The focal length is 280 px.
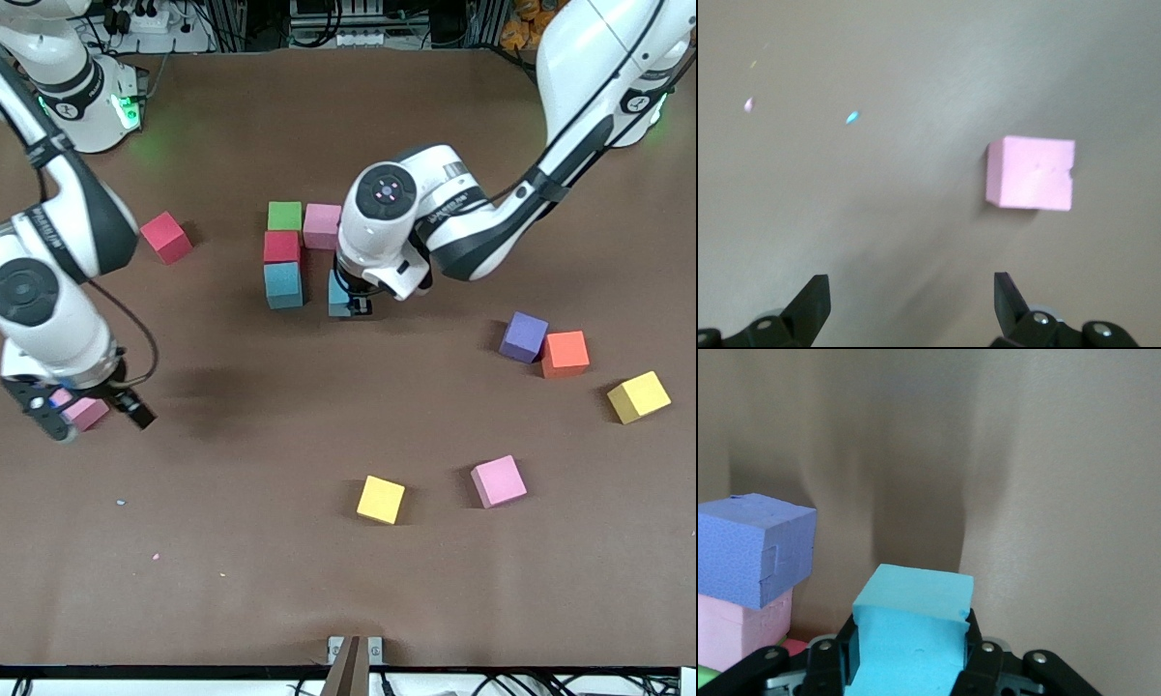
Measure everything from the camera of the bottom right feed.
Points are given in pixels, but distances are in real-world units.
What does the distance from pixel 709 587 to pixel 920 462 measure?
16.5 cm

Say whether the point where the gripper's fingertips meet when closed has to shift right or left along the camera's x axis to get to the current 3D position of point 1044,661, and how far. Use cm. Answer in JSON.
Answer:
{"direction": "right", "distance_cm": 5.2}

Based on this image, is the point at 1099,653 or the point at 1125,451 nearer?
the point at 1125,451

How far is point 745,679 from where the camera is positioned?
0.093 m

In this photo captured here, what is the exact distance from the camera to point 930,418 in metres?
0.199

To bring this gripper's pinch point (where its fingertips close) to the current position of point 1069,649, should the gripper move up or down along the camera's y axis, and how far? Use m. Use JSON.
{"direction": "down", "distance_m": 0.040}

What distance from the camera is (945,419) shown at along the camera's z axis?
19.7 centimetres

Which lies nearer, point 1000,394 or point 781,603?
point 1000,394

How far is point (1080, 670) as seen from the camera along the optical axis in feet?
0.766

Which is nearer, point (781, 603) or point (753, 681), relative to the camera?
point (753, 681)

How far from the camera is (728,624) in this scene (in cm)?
19.4

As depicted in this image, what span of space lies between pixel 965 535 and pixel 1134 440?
131 mm

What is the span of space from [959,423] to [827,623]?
20.5 centimetres

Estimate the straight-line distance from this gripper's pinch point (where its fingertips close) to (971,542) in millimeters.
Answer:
83

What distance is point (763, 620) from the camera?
216 mm

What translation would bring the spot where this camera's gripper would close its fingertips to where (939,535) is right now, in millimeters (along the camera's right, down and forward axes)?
(16, -55, 55)

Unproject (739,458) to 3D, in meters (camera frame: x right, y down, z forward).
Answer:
(-0.155, -0.054, 0.224)

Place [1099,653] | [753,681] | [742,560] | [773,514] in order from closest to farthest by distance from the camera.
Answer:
[753,681], [742,560], [773,514], [1099,653]

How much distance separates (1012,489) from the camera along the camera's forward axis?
20.4 centimetres

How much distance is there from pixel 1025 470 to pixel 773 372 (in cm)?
19.6

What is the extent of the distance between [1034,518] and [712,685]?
196mm

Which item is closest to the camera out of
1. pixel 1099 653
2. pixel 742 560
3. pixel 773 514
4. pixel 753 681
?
pixel 753 681

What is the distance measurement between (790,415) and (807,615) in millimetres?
172

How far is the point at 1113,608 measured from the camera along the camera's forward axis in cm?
21.7

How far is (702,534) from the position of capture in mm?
174

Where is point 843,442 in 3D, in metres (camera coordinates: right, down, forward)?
(-0.066, -0.063, 0.211)

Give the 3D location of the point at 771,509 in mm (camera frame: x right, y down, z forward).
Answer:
(-118, -12, 204)
